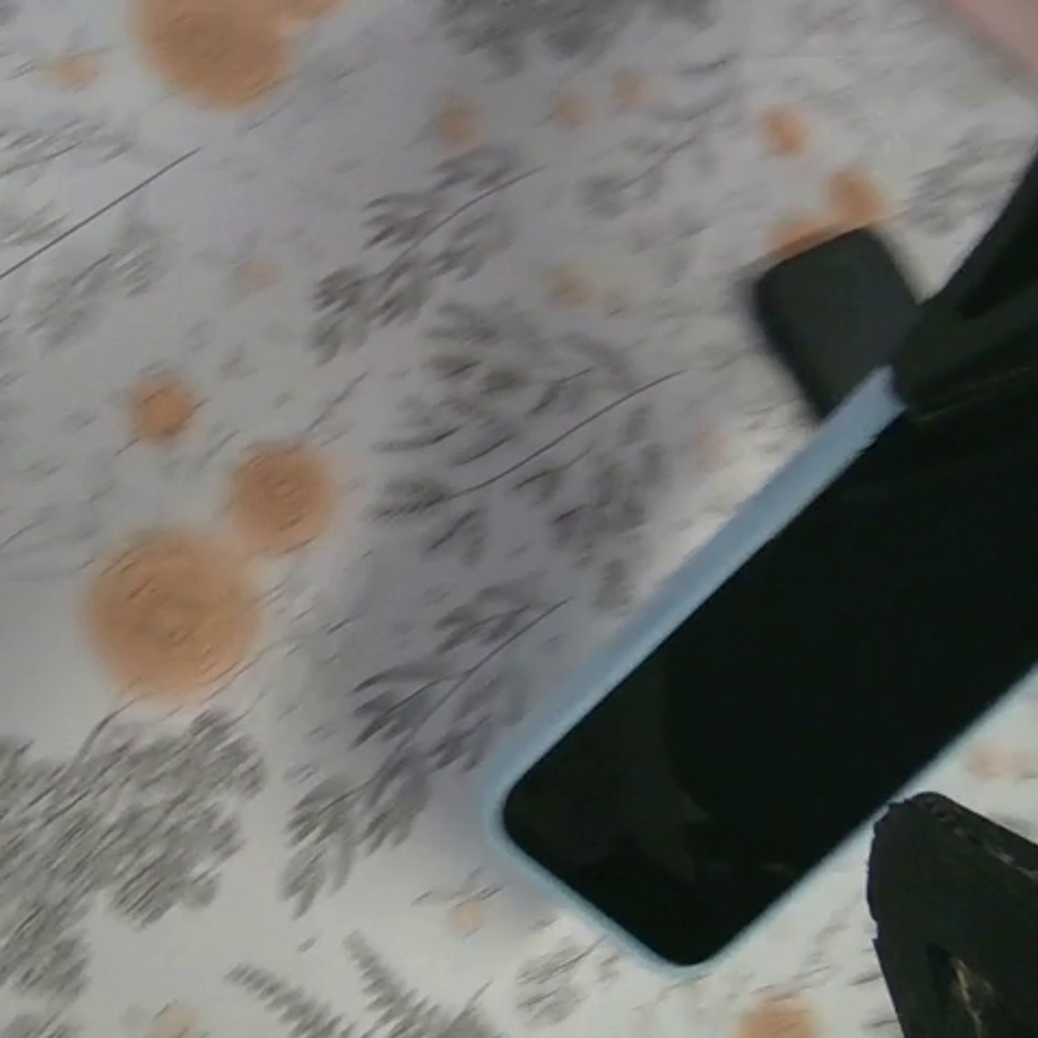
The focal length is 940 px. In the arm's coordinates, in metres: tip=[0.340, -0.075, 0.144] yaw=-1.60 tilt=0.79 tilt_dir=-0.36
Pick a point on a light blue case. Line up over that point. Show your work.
Light blue case: pixel (870, 409)
Spot straight below the gripper: (242, 828)
Error right in the image ≈ 0.104 m
Error up in the image ≈ 0.077 m
Image right, in the arm's axes = (cos(yaw), sin(yaw)) = (cos(-1.60), sin(-1.60)) = (-0.029, -1.000)
Image up, in the arm's axes = (-sin(yaw), cos(yaw)) = (1.000, -0.029)
Move = error right × image right + error up × image up = 0.104 × (-0.029, -1.000) + 0.077 × (1.000, -0.029) = (0.074, -0.106) m
New position = tip + move = (0.340, -0.075) + (0.074, -0.106) = (0.414, -0.181) m
Length of the move = √(0.074² + (-0.106)²) = 0.129 m
Lined up already (within 0.02 m)? 0.129 ≥ 0.02, so no
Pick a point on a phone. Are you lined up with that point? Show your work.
Phone: pixel (939, 541)
Spot straight below the gripper: (242, 828)
Error right in the image ≈ 0.123 m
Error up in the image ≈ 0.055 m
Image right, in the arm's axes = (cos(yaw), sin(yaw)) = (cos(-1.60), sin(-1.60)) = (-0.029, -1.000)
Image up, in the arm's axes = (-sin(yaw), cos(yaw)) = (1.000, -0.029)
Move = error right × image right + error up × image up = 0.123 × (-0.029, -1.000) + 0.055 × (1.000, -0.029) = (0.051, -0.125) m
New position = tip + move = (0.340, -0.075) + (0.051, -0.125) = (0.391, -0.200) m
Length of the move = √(0.051² + (-0.125)²) = 0.135 m
Lined up (within 0.02 m)? 0.135 ≥ 0.02, so no
